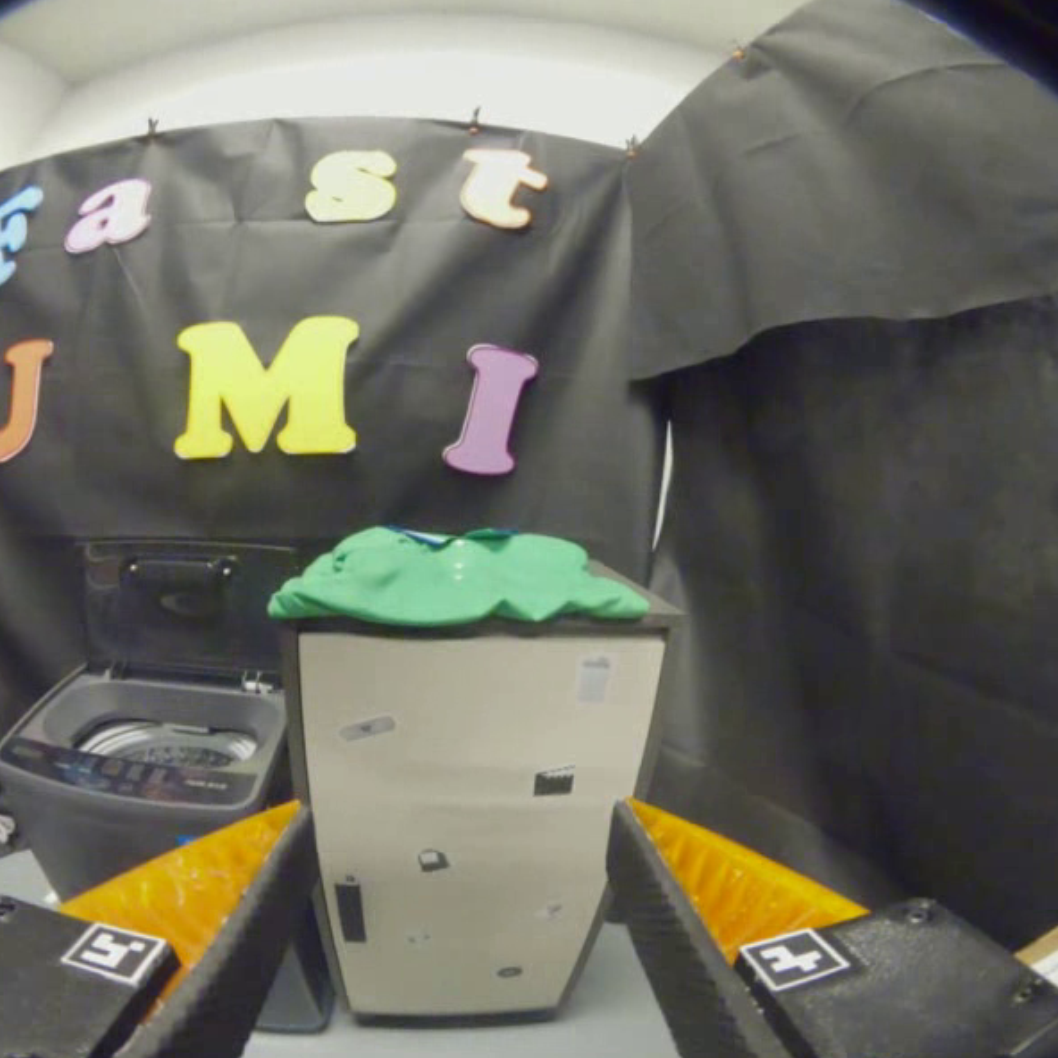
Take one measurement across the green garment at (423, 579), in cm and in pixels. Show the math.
Real span ≈ 34.3 cm
Edges: (298, 575), (634, 586)
Apparent span = √((634 - 298)² + (586 - 575)²) = 336 px
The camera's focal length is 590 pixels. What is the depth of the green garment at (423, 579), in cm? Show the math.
Depth = focal length · real span / apparent span = 590 · 34.3 / 336 = 60.2 cm
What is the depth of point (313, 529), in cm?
112.0
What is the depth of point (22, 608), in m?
1.040
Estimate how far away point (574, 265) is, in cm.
103.2
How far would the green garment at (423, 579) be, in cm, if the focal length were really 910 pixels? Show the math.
Depth = focal length · real span / apparent span = 910 · 34.3 / 336 = 92.9 cm
